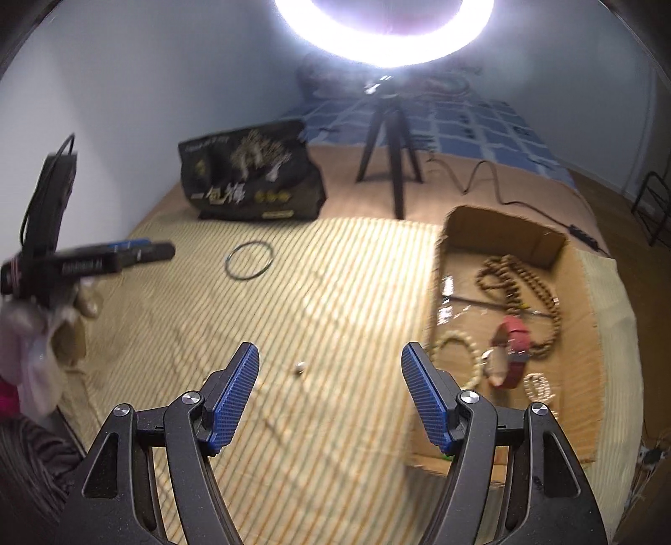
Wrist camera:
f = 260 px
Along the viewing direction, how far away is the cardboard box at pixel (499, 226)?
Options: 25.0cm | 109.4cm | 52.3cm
25.0cm
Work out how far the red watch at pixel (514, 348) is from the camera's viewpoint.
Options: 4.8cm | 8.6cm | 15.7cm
15.7cm
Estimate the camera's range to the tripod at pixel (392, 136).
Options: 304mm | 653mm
304mm
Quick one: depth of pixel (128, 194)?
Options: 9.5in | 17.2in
17.2in
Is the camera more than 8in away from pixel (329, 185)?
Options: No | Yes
Yes
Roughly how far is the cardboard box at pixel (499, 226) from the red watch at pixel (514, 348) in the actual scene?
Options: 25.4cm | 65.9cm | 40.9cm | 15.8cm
15.8cm
